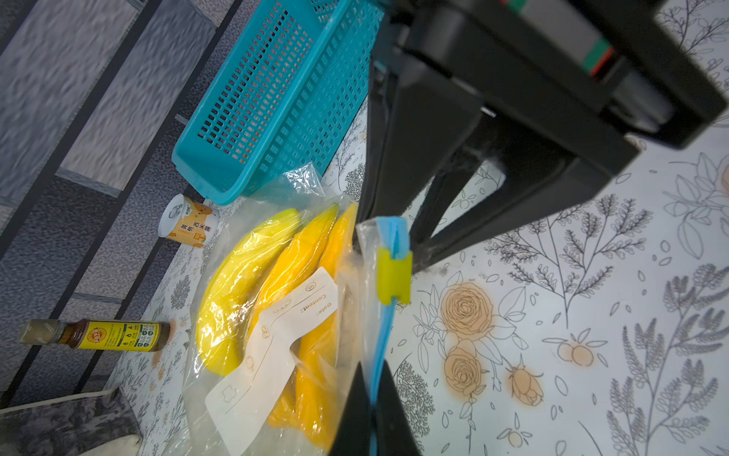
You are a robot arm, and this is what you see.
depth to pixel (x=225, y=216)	0.459 m
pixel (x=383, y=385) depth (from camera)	0.078 m
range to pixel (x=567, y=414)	0.152 m
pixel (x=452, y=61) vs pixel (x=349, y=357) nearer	pixel (x=452, y=61)
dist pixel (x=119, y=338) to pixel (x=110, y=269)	0.185 m
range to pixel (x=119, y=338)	0.374 m
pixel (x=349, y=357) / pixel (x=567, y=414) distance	0.136 m
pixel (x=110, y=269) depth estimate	0.486 m
